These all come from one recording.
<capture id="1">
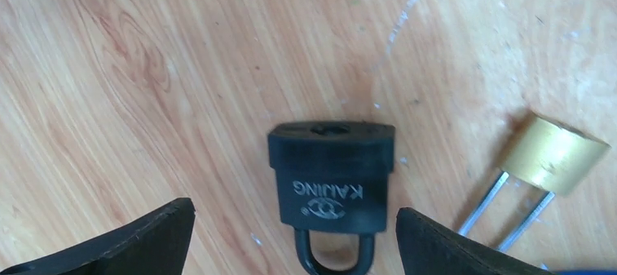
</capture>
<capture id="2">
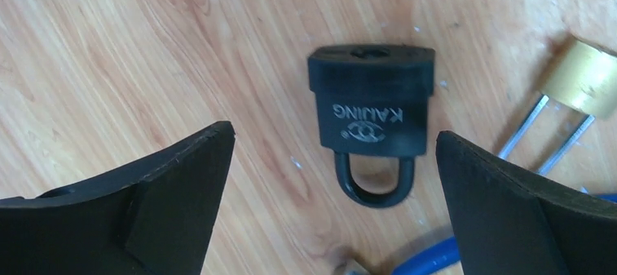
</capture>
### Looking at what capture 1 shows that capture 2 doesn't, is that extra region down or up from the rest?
Up

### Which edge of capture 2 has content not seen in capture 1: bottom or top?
Bottom

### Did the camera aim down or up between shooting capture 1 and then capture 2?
Down

